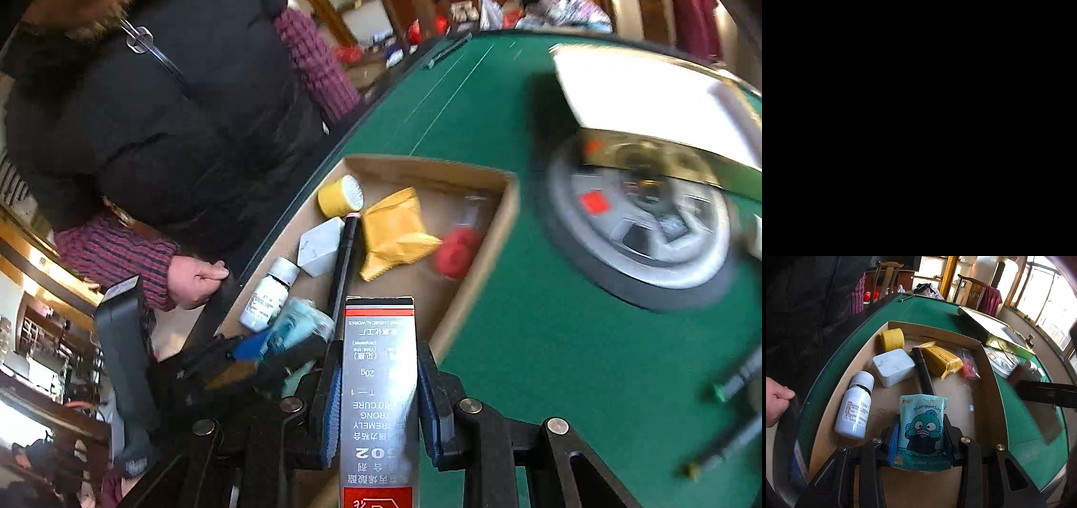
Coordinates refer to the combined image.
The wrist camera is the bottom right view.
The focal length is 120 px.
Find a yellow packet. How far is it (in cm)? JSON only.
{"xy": [942, 359], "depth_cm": 16.6}
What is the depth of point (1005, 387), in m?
0.211
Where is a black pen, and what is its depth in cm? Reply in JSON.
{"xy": [924, 376], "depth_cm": 15.1}
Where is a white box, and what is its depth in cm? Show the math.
Pixel: (893, 366)
Edge pixels: (876, 374), (910, 357)
Apparent size = √((910 - 876)² + (374 - 357)²) = 38 px
True size ≈ 5.2 cm
Distance from the camera = focal length × true size / apparent size = 120 × 5.2 / 38 = 16.4 cm
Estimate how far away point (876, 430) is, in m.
0.124
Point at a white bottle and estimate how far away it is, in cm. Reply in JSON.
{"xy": [854, 406], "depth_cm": 10.5}
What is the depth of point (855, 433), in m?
0.091
